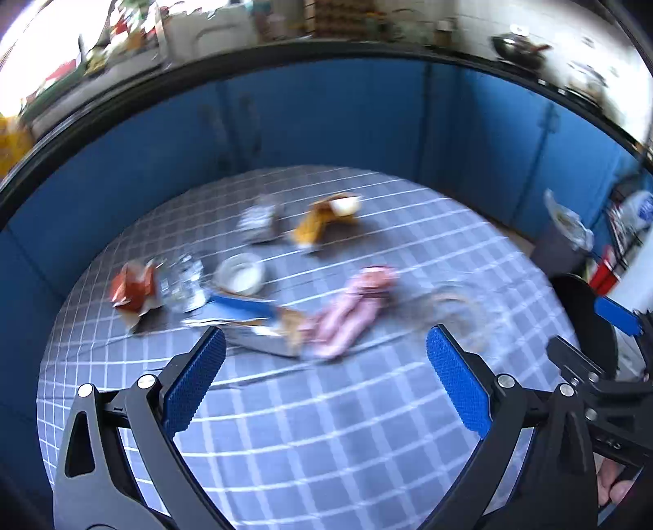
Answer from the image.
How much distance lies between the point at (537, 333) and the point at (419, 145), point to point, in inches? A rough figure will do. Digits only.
35

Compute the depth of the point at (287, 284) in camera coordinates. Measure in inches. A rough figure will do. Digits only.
8

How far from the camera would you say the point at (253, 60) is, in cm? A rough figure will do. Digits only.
28

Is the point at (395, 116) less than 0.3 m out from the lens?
no

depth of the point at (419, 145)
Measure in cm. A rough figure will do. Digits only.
85

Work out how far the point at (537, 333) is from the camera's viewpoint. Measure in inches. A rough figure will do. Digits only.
6

